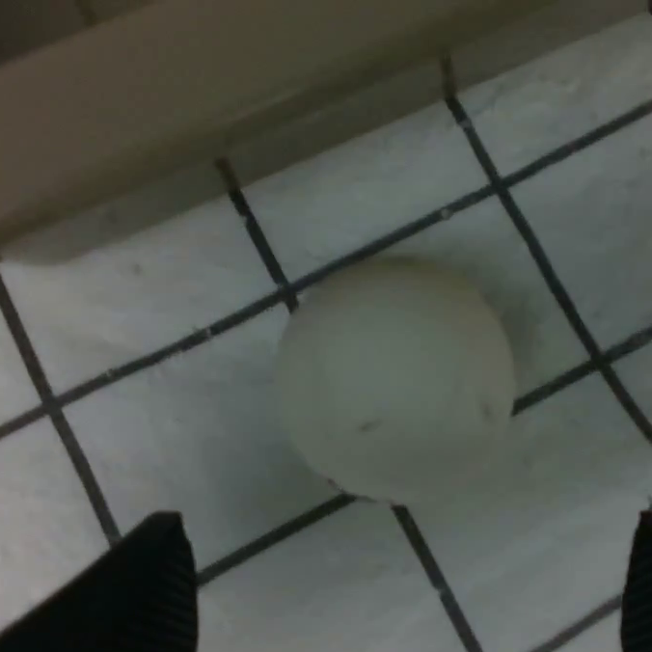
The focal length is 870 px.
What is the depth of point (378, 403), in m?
0.131
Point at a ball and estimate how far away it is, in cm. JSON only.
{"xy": [395, 363], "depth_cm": 13.1}
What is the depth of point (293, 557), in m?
0.160
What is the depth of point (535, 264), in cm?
17.5
